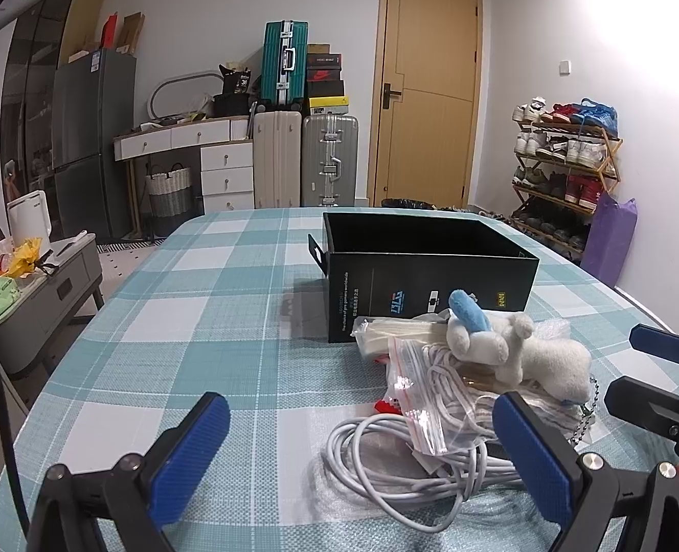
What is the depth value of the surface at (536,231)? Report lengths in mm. Close to 1555 millimetres.
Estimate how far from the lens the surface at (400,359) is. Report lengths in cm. The surface at (400,359) sits about 15.7 centimetres away.
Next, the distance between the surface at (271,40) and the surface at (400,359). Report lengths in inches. I get 81.8 inches.
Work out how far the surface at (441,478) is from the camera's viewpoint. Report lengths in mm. Close to 114 millimetres.
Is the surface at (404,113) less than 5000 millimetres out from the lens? Yes
